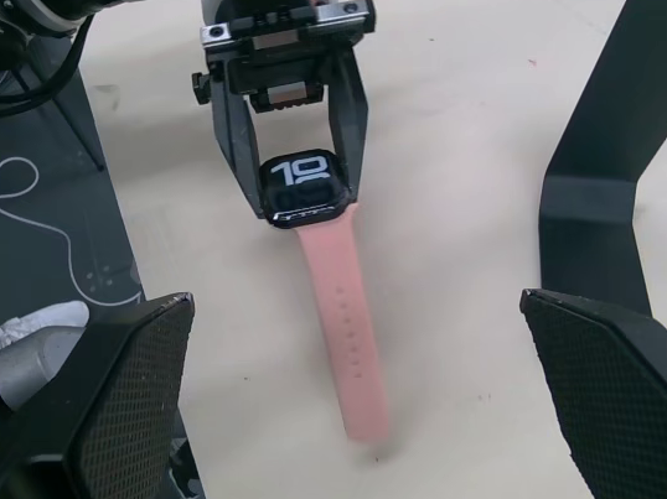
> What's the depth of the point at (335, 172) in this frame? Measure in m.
around 0.196 m
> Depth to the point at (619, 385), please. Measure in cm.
around 7.3 cm
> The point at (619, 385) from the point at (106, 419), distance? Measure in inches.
around 2.8 in
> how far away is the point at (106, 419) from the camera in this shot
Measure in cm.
around 6.0 cm
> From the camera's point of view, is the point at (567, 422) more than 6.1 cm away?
yes
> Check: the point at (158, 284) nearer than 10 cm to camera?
no
